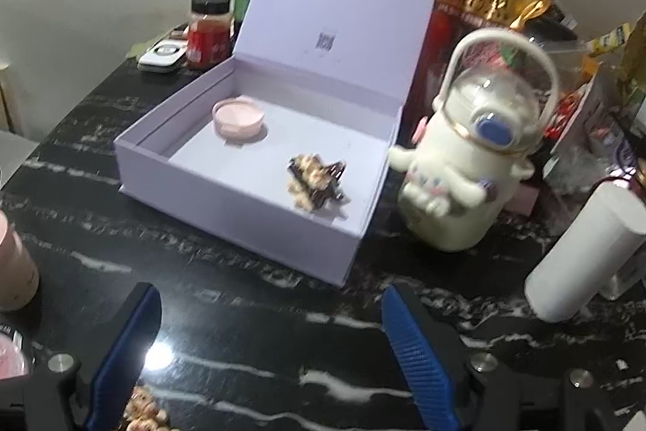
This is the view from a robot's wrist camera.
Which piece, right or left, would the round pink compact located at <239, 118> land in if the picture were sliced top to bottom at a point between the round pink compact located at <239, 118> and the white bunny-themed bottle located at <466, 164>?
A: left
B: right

A

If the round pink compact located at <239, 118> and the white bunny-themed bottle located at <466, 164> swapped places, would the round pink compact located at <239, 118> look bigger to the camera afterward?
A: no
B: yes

B

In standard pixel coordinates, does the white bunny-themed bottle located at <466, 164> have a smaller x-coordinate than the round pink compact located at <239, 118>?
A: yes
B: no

B

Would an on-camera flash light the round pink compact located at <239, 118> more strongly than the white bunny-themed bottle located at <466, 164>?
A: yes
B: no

B

